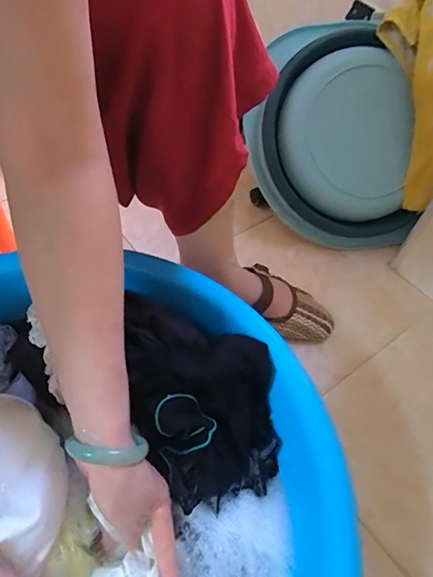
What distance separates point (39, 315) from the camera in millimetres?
324

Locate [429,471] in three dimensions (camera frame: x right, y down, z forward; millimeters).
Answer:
(263, 226, 567)

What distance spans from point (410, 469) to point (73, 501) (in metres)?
0.405

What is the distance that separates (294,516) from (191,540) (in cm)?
9.4

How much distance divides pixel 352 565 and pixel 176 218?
1.140 feet

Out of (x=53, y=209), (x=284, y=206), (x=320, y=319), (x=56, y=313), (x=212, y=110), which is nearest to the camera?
(x=53, y=209)

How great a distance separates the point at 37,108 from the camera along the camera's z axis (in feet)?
0.807

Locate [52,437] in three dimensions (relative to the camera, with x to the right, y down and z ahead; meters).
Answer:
(-0.151, 0.135, 0.388)

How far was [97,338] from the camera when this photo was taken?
12.73 inches

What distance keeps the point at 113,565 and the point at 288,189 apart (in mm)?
563

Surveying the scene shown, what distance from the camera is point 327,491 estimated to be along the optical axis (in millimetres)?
375

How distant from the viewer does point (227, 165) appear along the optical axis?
15.51 inches

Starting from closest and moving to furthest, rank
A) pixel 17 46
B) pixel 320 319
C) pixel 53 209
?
pixel 17 46 < pixel 53 209 < pixel 320 319

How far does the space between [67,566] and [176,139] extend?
0.386 metres

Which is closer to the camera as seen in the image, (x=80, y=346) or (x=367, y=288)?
(x=80, y=346)

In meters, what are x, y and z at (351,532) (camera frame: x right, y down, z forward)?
(0.105, 0.191, 0.356)

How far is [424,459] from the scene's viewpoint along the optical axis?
57.6cm

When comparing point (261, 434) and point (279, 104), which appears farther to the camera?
point (279, 104)

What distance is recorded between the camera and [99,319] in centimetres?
32.0

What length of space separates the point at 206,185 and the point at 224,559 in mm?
337

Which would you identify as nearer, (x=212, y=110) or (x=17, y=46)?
(x=17, y=46)

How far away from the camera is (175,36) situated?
0.301 meters

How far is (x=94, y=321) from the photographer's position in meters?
0.319
